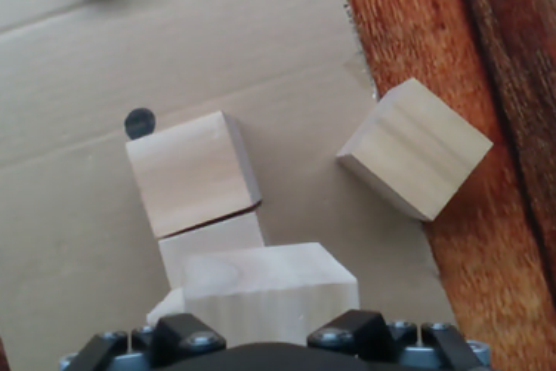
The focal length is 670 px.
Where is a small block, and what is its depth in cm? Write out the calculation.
Position in the image: (195, 181)
Endpoints: (140, 191), (245, 156)
Span in pixels = √((245 - 140)² + (191 - 156)²) = 111 px
Actual span ≈ 6.4 cm
Depth = focal length · actual span / span in pixels = 670 · 6.4 / 111 = 38.6 cm
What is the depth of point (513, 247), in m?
0.436
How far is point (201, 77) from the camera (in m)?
0.445
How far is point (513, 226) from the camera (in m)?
0.436
